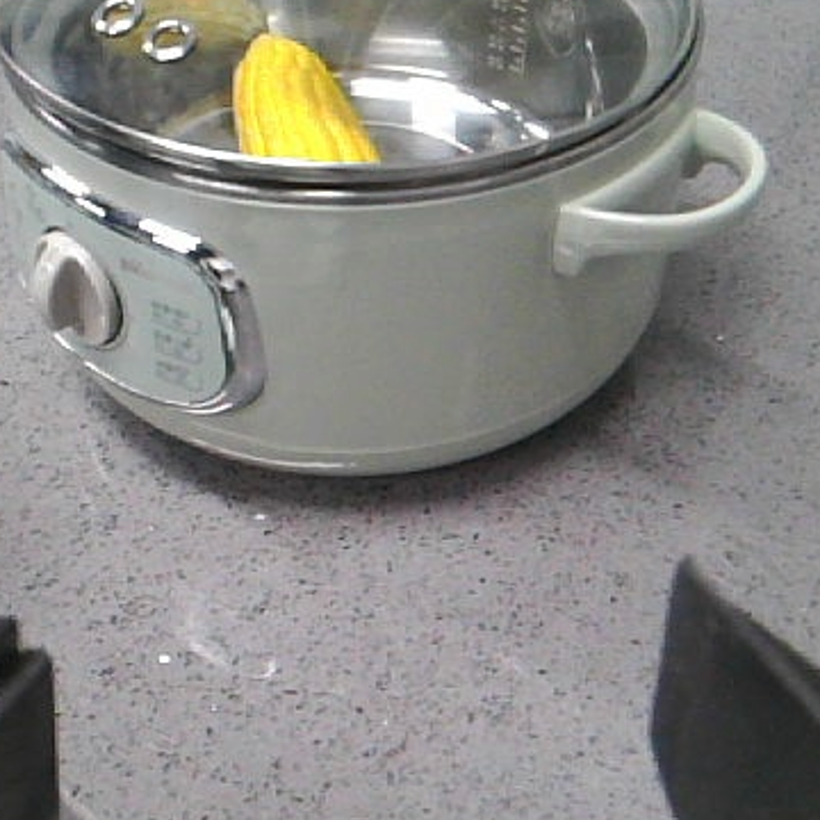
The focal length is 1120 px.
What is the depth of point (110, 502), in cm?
40.4
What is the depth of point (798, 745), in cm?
8.5
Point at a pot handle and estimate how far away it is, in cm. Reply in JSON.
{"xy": [588, 231], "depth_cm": 32.2}
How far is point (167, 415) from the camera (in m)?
0.383
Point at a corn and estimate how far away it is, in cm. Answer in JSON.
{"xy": [294, 110], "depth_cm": 41.1}
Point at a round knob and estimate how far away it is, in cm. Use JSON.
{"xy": [71, 292], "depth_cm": 35.7}
